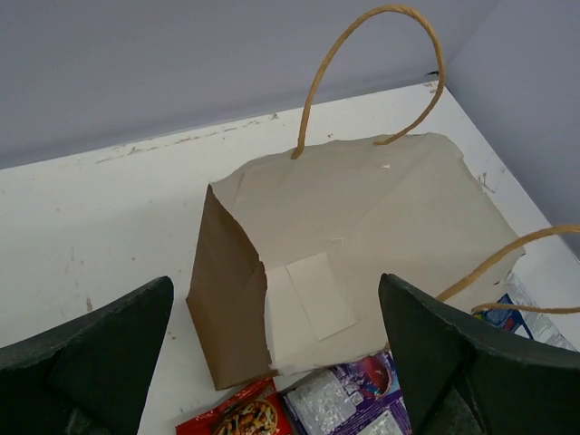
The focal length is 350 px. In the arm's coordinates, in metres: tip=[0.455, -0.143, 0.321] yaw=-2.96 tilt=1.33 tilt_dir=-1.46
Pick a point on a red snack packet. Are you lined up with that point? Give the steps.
Red snack packet: pixel (252, 412)
Spot straight below the gripper: (230, 335)
Gap right in the image ≈ 0.047 m
Gap up in the image ≈ -0.055 m
Image right, in the arm's axes = (cos(yaw), sin(yaw)) = (cos(-2.96), sin(-2.96)) = (-0.984, -0.181)
Image up, in the arm's axes = (-sin(yaw), cos(yaw)) = (0.181, -0.984)
Move = gap right * image right + gap up * image up = 0.047 * (-0.984, -0.181) + (-0.055) * (0.181, -0.984) = (-0.056, 0.046) m
Target = tip + move = (0.455, -0.143) + (-0.056, 0.046) = (0.399, -0.097) m
Distance to move = sqrt((-0.056)^2 + 0.046^2) = 0.072 m
Lined up (within 0.02 m)? 0.072 >= 0.02, so no
